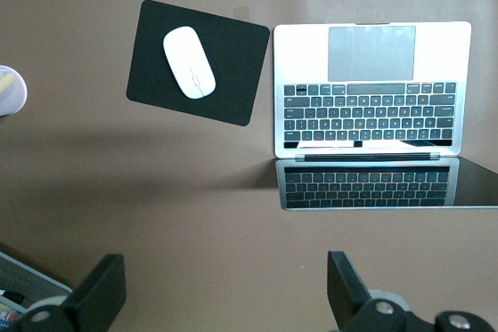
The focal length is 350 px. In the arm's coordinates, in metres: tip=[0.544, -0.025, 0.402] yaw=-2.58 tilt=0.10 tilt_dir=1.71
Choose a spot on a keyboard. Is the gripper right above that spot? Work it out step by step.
Keyboard: at (327, 112)
Spot straight below the gripper: (253, 123)
Error right in the picture ≈ 0.118 m
Error up in the picture ≈ 0.018 m
Picture right, in the arm's axes = (cos(yaw), sin(yaw)) = (cos(-2.58), sin(-2.58)) = (-0.846, -0.533)
Picture up, in the arm's axes = (-sin(yaw), cos(yaw)) = (0.533, -0.846)
Move = error right × picture right + error up × picture up = 0.118 × (-0.846, -0.533) + 0.018 × (0.533, -0.846) = (-0.090, -0.078) m
New position = tip + move = (0.544, -0.025) + (-0.090, -0.078) = (0.454, -0.103) m
Distance to move = √((-0.090)² + (-0.078)²) = 0.119 m
Lined up (within 0.02 m)? 0.119 ≥ 0.02, so no
